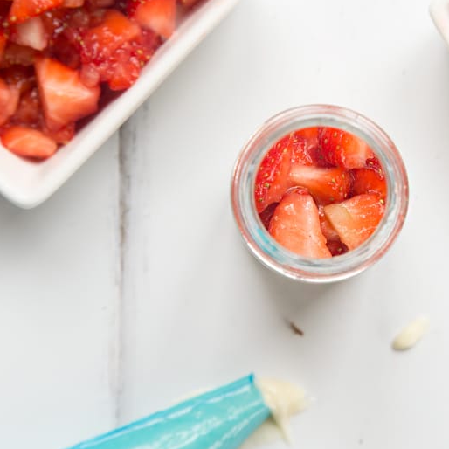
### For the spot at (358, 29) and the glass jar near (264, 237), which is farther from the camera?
spot at (358, 29)

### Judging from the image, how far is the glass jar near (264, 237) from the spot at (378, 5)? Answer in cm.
11.0

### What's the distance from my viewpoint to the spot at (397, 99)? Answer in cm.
45.9

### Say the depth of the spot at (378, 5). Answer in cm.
45.9

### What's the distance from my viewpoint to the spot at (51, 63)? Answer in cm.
42.5

